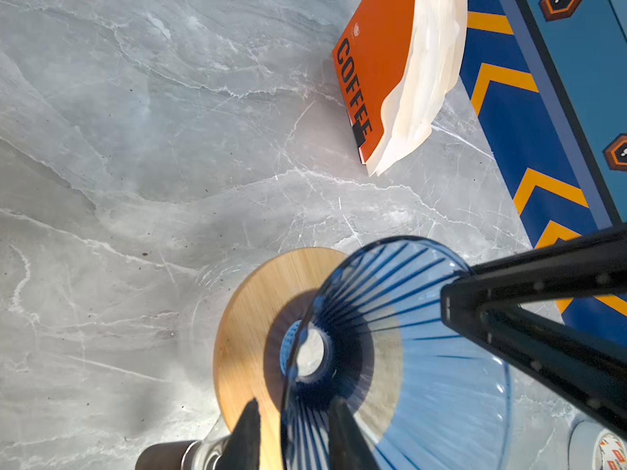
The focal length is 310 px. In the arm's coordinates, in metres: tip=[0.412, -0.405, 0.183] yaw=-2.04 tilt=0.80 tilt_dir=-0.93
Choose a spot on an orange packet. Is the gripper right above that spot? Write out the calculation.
Orange packet: at (376, 57)
Going straight down, the gripper lands at: (251, 390)
Offset right in the picture: about 0.127 m
Offset up in the picture: about 0.244 m
Picture right, in the arm's axes = (cos(yaw), sin(yaw)) = (cos(-2.04), sin(-2.04)) = (-0.452, -0.892)
Picture up, in the arm's axes = (-sin(yaw), cos(yaw)) = (0.892, -0.452)
Move = offset right * picture right + offset up * picture up = 0.127 * (-0.452, -0.892) + 0.244 * (0.892, -0.452) = (0.160, -0.224) m
New position = tip + move = (0.412, -0.405) + (0.160, -0.224) = (0.572, -0.629) m
Length of the move = sqrt(0.160^2 + (-0.224)^2) = 0.275 m
Lined up (within 0.02 m)? 0.275 >= 0.02, so no
